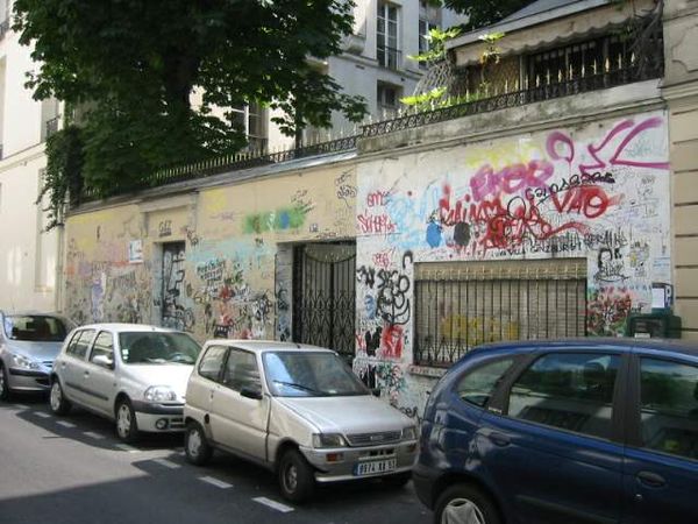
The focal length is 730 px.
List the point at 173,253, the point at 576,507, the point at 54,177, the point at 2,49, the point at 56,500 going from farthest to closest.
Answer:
the point at 2,49
the point at 54,177
the point at 173,253
the point at 56,500
the point at 576,507

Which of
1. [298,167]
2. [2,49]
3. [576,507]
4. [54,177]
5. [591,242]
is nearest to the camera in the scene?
[576,507]

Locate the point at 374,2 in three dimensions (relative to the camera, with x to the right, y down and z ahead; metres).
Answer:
(0.93, -9.63, 27.27)

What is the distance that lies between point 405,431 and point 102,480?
10.5ft

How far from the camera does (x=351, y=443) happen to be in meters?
6.86

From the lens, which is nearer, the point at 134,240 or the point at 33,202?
the point at 134,240

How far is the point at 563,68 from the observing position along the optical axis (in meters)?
12.2

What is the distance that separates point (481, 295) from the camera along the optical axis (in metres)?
9.90

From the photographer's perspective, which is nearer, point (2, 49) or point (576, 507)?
point (576, 507)

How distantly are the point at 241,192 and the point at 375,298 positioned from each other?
4.11 meters

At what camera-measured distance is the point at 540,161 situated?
9.12 m

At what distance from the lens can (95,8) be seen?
49.0 feet

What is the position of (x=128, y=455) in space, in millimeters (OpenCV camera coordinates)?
(-2677, 2352, 8898)

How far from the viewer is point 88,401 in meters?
10.6

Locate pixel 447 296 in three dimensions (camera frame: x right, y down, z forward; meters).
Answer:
(1.38, 0.48, 10.26)

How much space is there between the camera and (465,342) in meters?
10.1

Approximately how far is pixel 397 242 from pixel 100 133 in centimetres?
1019

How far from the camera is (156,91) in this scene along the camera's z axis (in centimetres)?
1755

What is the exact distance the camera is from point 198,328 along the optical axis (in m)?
14.8

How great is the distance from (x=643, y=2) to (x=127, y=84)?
11.4 meters

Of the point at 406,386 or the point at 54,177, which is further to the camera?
the point at 54,177

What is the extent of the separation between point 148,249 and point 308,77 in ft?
19.6

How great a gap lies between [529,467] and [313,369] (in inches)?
149
